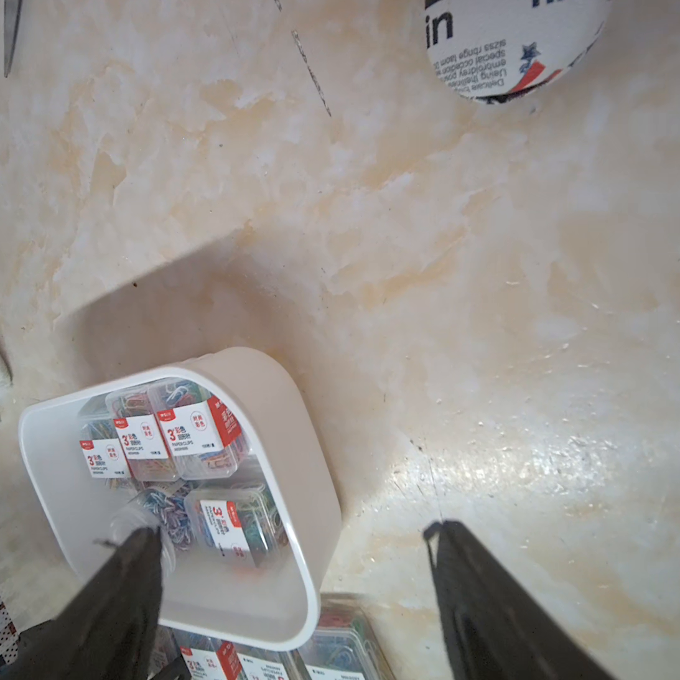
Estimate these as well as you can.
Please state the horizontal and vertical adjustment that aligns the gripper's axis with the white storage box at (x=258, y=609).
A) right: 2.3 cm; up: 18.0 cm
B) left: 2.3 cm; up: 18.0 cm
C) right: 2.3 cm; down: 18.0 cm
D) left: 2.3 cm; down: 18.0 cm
D
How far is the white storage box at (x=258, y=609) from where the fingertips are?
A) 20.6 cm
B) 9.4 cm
A
